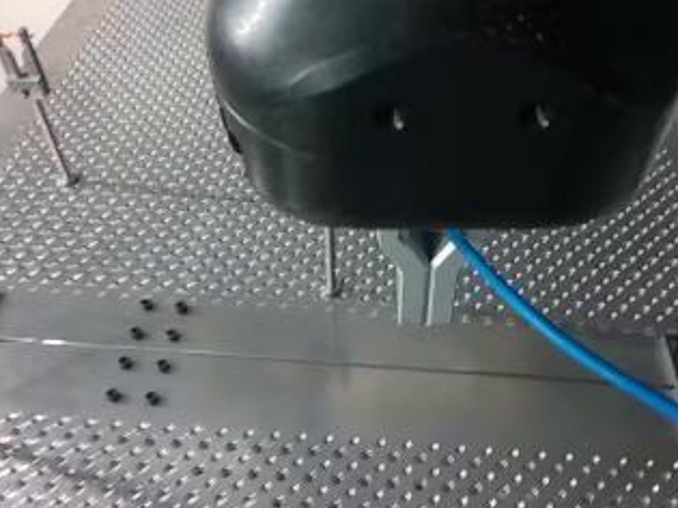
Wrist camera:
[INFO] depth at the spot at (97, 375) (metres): 0.53
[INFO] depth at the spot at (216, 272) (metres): 0.61
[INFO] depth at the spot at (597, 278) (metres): 0.60
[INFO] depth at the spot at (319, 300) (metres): 0.58
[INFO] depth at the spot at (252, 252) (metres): 0.62
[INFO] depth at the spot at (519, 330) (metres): 0.56
